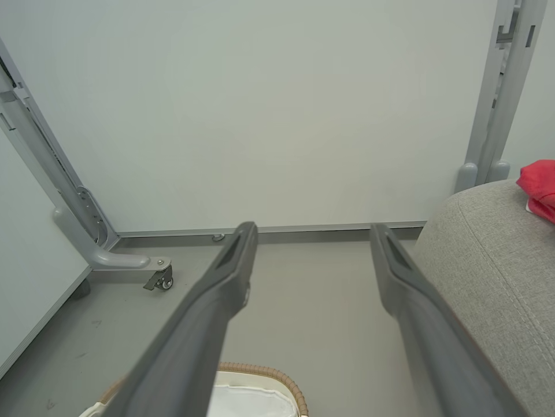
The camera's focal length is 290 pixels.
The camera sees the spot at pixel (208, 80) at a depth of 58.6cm.
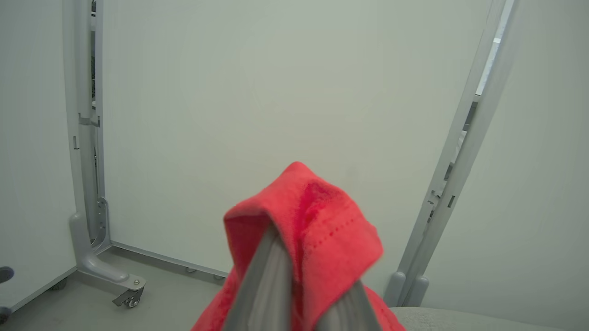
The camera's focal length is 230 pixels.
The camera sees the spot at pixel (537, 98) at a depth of 49.8cm.
